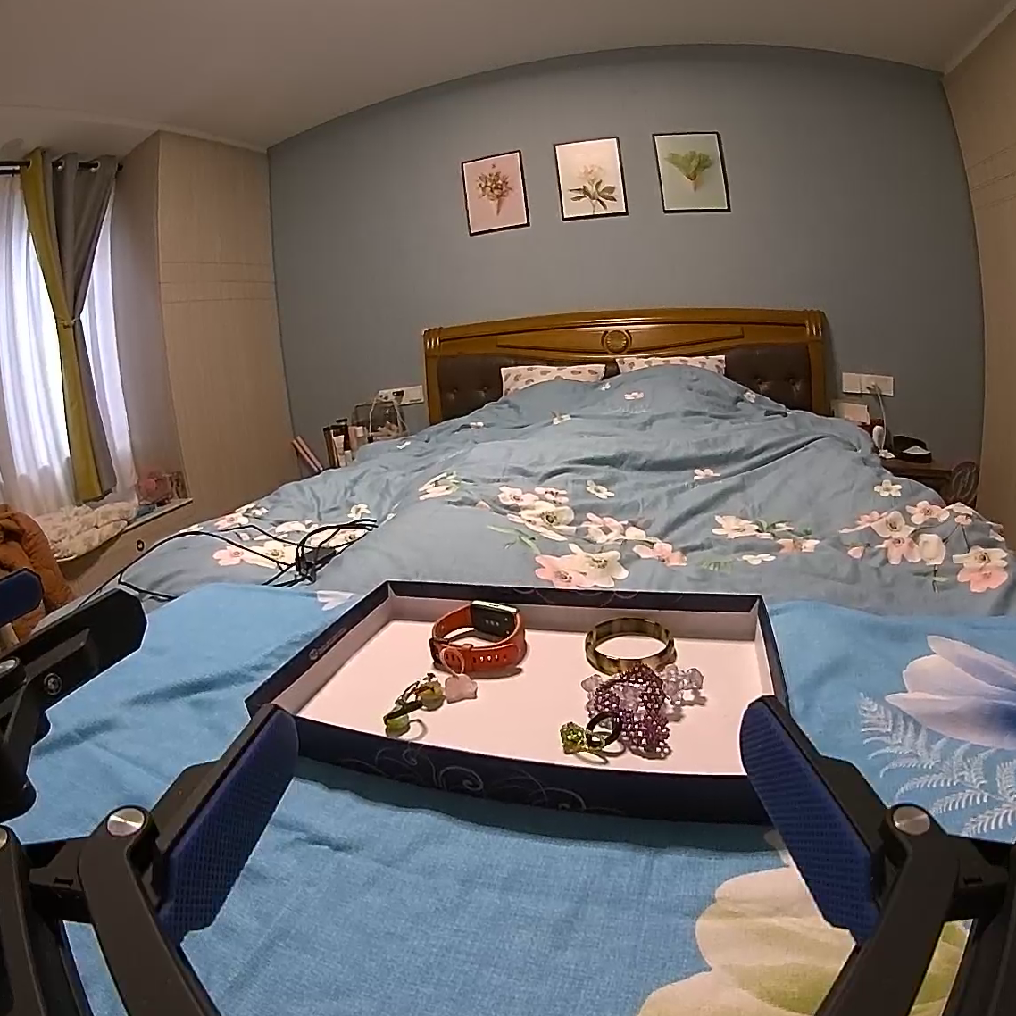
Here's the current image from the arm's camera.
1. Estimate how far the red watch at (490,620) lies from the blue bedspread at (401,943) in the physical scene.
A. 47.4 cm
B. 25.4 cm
B. 25.4 cm
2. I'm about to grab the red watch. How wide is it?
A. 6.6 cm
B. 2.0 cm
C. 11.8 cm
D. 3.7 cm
A. 6.6 cm
